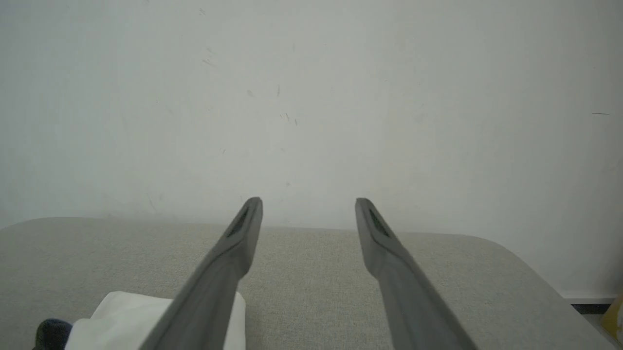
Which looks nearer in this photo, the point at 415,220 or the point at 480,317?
the point at 480,317

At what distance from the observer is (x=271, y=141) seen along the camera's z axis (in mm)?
554

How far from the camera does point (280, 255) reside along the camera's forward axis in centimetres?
37.1

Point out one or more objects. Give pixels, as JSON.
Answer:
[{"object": "garment", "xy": [117, 316]}]

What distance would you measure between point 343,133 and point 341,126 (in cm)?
1.8

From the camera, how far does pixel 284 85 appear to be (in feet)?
1.661

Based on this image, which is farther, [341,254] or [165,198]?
[165,198]

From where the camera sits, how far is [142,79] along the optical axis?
0.531 metres

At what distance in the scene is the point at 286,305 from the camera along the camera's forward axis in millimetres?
282

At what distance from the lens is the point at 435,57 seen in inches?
18.06

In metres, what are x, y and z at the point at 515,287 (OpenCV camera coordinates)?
(0.278, 0.155, 0.313)

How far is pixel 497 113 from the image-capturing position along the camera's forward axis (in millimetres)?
483

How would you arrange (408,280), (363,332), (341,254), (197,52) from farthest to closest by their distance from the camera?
(197,52), (341,254), (363,332), (408,280)

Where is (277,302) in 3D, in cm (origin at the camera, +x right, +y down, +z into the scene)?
(-4.0, 15.5, 28.6)

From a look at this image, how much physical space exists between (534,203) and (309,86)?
1.915 feet

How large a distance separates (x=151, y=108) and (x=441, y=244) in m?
0.676

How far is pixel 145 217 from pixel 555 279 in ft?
3.712

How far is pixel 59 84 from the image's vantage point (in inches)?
21.90
